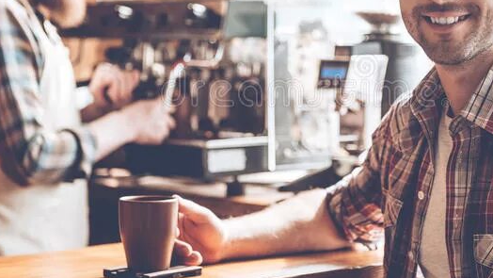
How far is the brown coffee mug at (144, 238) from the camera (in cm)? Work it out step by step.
Endpoints: (148, 195), (148, 272)
Actual span ≈ 12.8 cm
Span in the image = 272 − 195 = 77 px
Focal length ≈ 930 px
Depth = focal length × actual span / span in the image = 930 × 12.8 / 77 = 154.6 cm
